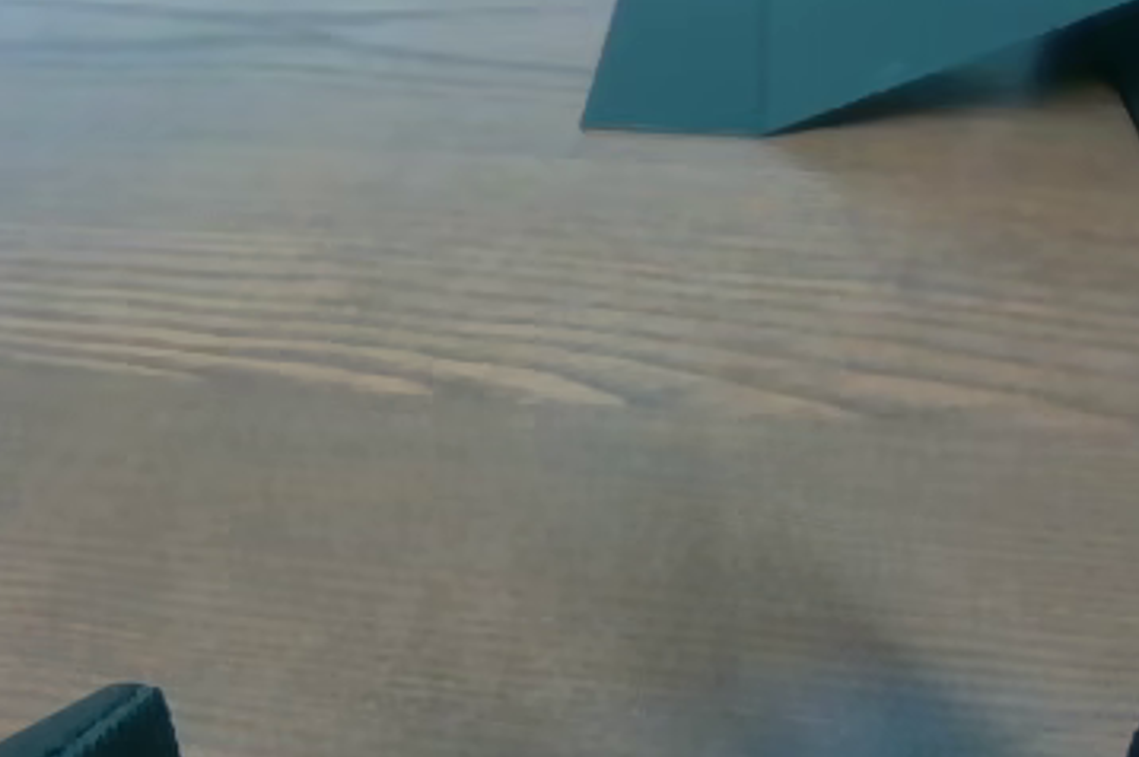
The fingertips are 5.6 inches off the table.
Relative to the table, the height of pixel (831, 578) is 0.0 inches.
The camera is 9.2 inches above the table.
